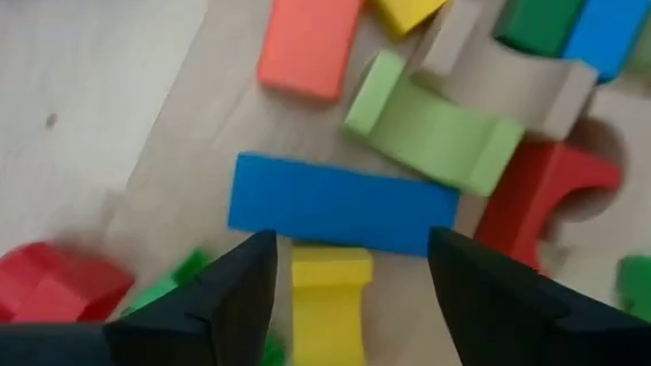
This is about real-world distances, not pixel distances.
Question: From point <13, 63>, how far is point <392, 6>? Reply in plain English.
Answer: Around 150 millimetres.

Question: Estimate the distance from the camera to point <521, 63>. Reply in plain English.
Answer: It's roughly 152 millimetres from the lens.

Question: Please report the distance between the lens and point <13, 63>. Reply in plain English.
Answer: Somewhere near 142 millimetres.

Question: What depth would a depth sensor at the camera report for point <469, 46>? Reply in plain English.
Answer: Its depth is about 156 millimetres.

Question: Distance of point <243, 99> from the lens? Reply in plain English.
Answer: Its depth is about 154 millimetres.

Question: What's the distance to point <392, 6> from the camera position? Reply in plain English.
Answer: It's roughly 143 millimetres from the lens.

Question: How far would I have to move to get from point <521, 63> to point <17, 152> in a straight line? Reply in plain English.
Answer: Best guess: 206 millimetres.

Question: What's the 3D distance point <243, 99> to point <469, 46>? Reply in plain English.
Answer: The distance is about 96 millimetres.

